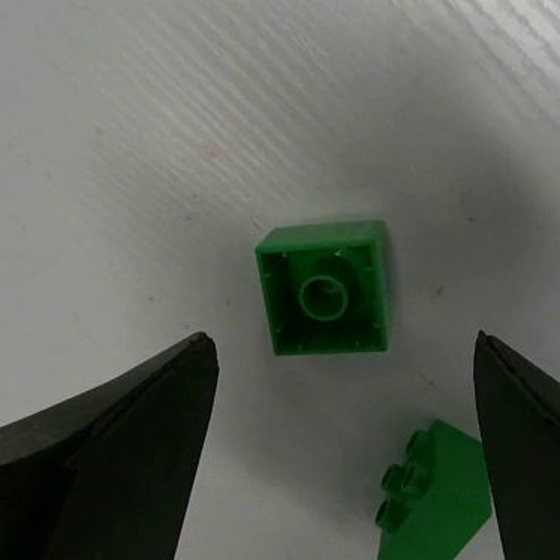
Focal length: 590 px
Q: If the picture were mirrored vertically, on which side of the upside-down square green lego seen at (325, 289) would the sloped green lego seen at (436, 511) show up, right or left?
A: right
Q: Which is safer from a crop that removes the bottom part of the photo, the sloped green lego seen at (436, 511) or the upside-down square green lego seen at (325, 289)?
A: the upside-down square green lego
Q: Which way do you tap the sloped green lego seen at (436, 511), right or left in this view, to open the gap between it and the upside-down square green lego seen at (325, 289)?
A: right
